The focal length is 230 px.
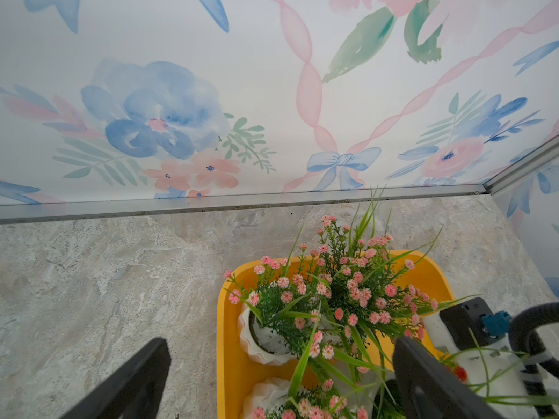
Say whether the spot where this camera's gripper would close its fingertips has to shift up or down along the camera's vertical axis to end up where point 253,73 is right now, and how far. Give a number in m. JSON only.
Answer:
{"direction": "up", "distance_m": 0.198}

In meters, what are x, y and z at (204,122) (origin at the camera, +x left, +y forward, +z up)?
(0.098, 0.310, 0.107)

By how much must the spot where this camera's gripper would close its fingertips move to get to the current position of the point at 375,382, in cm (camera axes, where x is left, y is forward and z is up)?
(-8.4, 11.2, -9.3)

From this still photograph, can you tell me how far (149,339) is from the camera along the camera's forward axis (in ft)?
0.999

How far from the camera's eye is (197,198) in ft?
1.399

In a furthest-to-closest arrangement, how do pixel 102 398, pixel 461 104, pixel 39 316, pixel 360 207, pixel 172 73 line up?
pixel 360 207
pixel 461 104
pixel 39 316
pixel 172 73
pixel 102 398

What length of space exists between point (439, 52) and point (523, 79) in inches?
7.44

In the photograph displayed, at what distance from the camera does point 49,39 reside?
21.1cm

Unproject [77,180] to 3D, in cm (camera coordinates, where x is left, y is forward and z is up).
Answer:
(29.3, 34.4, 4.0)

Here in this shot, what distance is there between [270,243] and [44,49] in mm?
331

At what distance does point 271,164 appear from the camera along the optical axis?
0.404 m

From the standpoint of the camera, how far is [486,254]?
0.504 m

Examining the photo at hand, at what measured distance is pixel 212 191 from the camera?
43.2 cm

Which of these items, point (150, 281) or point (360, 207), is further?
point (360, 207)

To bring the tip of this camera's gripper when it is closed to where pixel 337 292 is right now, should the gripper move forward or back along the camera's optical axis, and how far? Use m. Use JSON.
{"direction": "forward", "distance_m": 0.151}

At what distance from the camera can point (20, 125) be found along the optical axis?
0.266 m

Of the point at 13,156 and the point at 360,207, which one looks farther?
the point at 360,207

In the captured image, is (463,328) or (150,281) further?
(150,281)

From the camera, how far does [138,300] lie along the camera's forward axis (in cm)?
32.2

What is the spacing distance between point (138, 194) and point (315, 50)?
1.103 feet

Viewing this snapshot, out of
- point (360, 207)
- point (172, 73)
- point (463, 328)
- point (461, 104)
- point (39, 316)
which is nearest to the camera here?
point (463, 328)

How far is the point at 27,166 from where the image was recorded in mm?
309

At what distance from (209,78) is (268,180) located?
20.1 centimetres

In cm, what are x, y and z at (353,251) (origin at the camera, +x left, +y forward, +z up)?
(-8.4, 26.4, -4.4)

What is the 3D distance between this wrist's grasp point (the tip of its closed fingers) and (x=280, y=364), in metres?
0.199

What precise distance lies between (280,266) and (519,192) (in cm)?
72.6

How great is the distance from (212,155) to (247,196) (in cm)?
11.1
